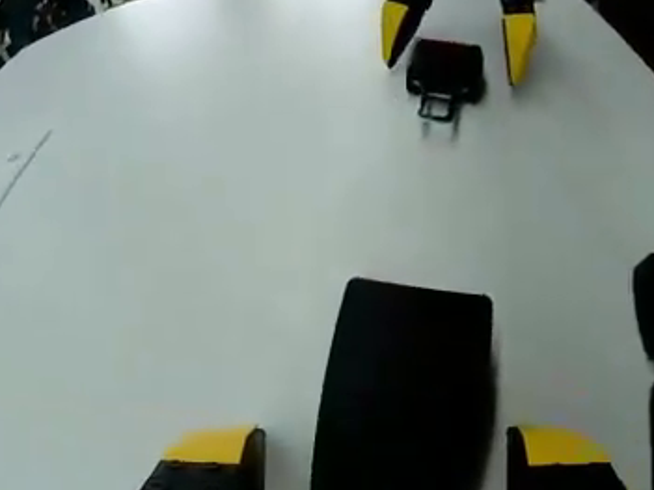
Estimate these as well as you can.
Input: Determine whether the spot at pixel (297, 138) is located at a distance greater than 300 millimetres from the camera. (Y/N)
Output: N.
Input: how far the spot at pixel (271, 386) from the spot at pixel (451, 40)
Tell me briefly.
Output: That's roughly 306 millimetres.
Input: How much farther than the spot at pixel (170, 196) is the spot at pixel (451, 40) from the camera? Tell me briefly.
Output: The spot at pixel (451, 40) is farther by 77 millimetres.
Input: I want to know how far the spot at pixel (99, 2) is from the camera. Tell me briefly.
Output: It's 2930 millimetres away.
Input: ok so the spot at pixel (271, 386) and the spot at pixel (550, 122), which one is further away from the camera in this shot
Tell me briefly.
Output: The spot at pixel (550, 122), by depth.
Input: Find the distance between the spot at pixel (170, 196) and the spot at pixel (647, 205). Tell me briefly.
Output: Roughly 277 millimetres in a straight line.
